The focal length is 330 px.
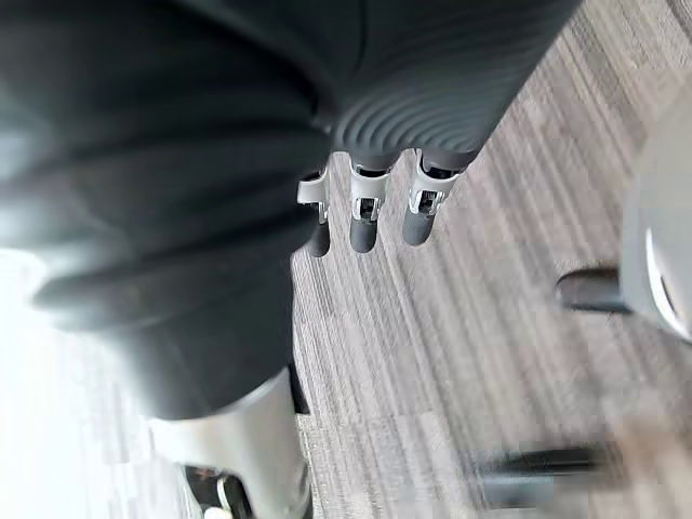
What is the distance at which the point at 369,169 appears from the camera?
13.6cm

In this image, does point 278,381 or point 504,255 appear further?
point 504,255

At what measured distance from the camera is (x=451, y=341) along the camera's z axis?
0.57 meters

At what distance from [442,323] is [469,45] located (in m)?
0.56

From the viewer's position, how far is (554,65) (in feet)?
1.80

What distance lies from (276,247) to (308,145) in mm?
20

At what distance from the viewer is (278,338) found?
0.07 meters

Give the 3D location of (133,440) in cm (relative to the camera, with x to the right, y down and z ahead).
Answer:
(-56.0, 46.1, 89.6)

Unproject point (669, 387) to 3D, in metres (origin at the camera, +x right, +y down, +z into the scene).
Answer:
(0.480, 0.166, 0.462)

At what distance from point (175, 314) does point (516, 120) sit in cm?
66.7

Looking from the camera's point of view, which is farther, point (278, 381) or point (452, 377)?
point (452, 377)

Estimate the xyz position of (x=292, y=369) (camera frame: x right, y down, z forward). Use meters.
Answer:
(-0.011, 0.023, 0.079)

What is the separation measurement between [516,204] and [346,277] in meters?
0.33

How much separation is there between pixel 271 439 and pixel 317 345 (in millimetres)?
613

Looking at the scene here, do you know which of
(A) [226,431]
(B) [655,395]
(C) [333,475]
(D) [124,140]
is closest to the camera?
(D) [124,140]

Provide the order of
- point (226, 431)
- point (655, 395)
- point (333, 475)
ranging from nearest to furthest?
1. point (226, 431)
2. point (655, 395)
3. point (333, 475)

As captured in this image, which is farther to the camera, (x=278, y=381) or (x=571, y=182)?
(x=571, y=182)

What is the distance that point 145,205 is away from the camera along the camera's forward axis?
48mm

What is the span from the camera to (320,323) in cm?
67.4

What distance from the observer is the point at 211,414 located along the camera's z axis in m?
0.06

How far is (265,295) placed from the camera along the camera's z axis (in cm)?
6.6

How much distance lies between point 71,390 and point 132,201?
1365 millimetres

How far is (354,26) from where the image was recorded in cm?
5.4
